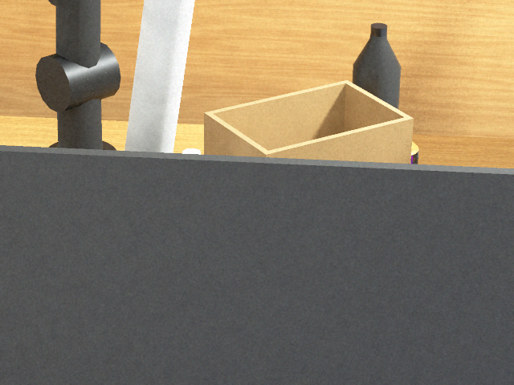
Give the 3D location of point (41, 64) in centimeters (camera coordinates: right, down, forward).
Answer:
(-39.6, -23.5, 315.4)

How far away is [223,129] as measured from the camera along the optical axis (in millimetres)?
2912

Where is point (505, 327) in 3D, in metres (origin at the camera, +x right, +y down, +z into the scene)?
(0.370, 0.202, 2.558)

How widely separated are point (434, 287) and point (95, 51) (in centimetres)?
90.6

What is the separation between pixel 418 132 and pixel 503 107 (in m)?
0.181

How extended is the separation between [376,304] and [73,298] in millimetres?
456

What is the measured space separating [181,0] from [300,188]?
33.7 centimetres

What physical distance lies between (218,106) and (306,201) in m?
1.105

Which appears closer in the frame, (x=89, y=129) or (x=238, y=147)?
(x=238, y=147)

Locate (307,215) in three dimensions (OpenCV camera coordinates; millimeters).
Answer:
(74, 33, 2500)

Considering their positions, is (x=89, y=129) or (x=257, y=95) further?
(x=257, y=95)

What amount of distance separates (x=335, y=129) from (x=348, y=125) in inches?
0.97

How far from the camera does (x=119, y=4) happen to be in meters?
3.485

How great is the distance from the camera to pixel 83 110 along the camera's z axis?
124.68 inches

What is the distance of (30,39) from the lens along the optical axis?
3533 mm

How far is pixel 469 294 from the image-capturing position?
253.8cm

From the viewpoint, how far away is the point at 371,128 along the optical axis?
9.545 feet

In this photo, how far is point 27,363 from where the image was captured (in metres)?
2.646

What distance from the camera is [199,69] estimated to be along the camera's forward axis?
11.597 ft

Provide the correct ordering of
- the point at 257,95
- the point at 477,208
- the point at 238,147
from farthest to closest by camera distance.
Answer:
the point at 257,95, the point at 238,147, the point at 477,208

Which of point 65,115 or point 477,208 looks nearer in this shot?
point 477,208

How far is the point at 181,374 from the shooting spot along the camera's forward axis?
2.634 meters

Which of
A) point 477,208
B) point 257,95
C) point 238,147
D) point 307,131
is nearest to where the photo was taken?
point 477,208
